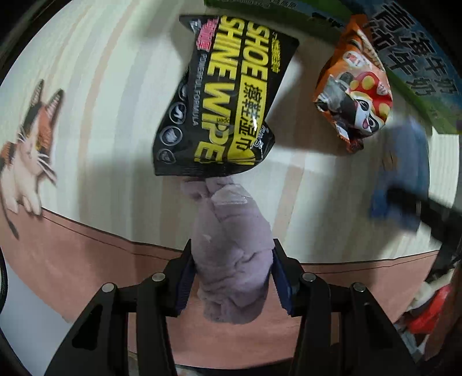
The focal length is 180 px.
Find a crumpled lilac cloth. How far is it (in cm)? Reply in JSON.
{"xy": [231, 249], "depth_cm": 8.4}
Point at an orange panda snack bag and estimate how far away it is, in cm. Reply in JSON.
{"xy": [355, 95], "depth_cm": 6.5}
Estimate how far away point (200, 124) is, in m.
0.081
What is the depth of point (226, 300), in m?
0.085
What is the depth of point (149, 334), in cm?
4.0
